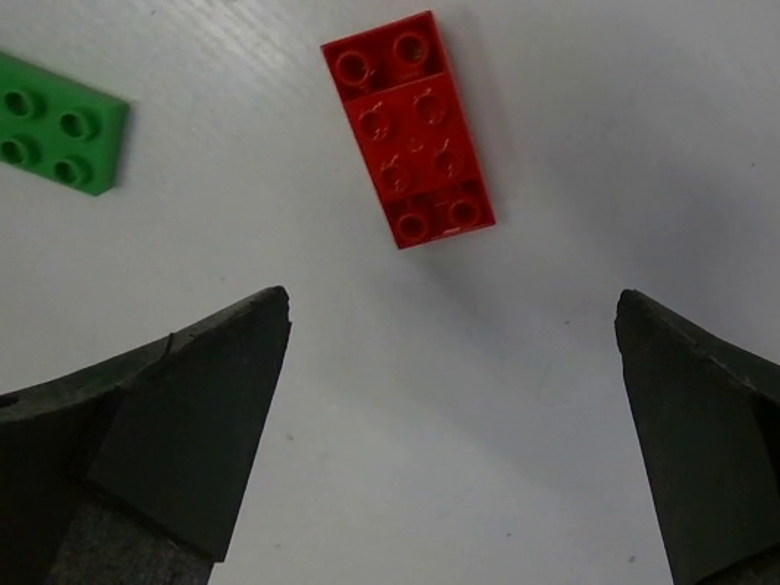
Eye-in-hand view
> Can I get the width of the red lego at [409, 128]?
Roughly 3cm
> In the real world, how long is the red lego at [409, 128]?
Roughly 6cm
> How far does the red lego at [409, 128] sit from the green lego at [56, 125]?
Roughly 11cm
